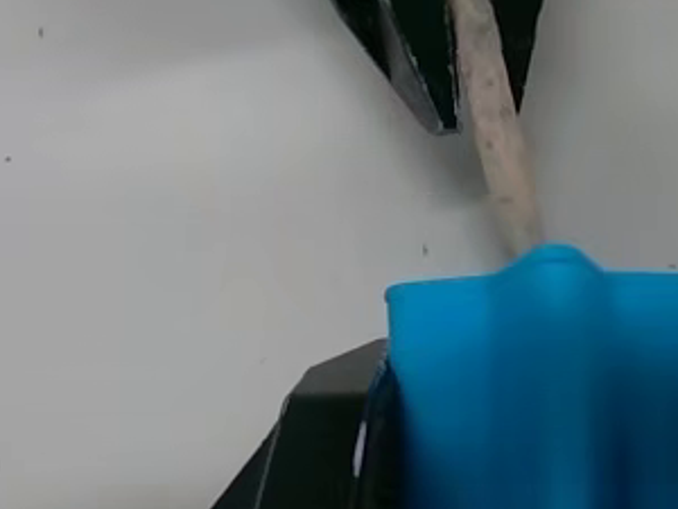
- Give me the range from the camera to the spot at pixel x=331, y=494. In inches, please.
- 2.6 in
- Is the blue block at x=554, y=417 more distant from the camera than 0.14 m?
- Nope
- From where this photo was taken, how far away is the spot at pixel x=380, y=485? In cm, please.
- 7.2 cm
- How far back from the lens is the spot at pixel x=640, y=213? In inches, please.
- 4.1 in
